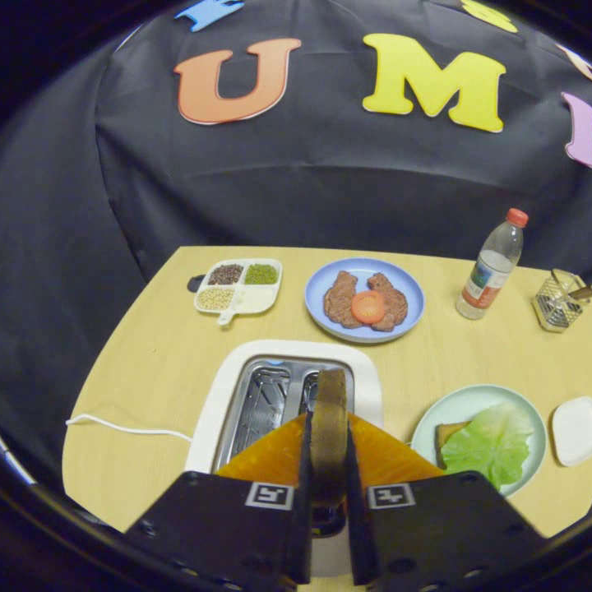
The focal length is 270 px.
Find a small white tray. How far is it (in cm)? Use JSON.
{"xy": [253, 297], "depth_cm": 44.4}
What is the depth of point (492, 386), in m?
0.30
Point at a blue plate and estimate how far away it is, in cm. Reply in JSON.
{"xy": [359, 265], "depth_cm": 51.2}
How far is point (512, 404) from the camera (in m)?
0.28
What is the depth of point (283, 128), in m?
0.48
